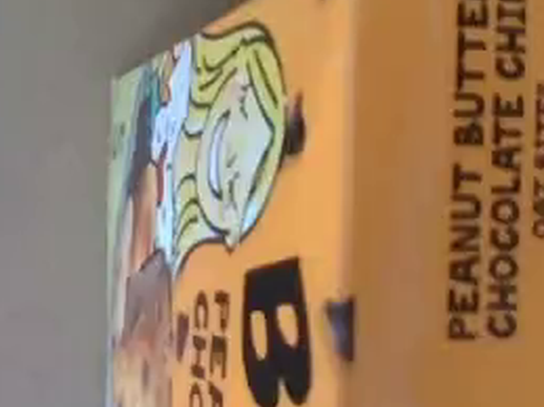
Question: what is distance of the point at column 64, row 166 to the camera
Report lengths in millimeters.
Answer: I'd estimate 291 mm.

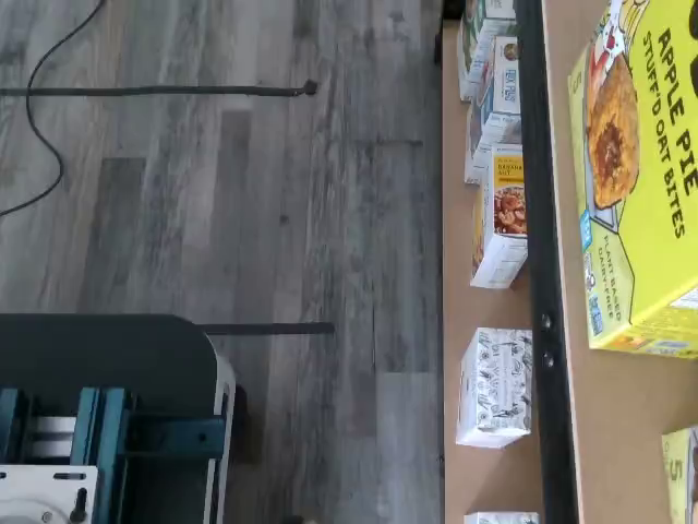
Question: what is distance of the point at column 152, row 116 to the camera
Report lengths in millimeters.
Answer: I'd estimate 1022 mm.

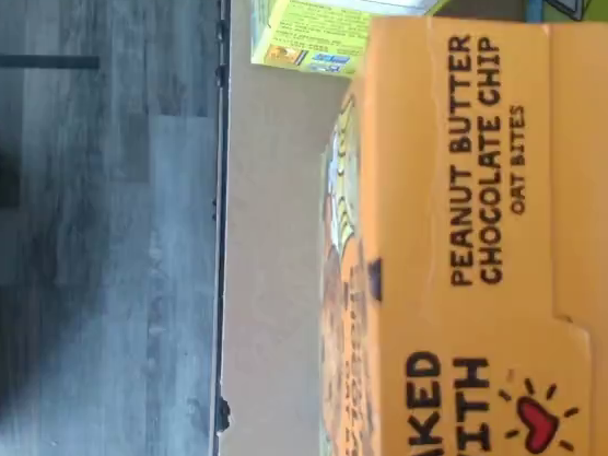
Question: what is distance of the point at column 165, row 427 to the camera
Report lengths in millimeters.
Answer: I'd estimate 940 mm.

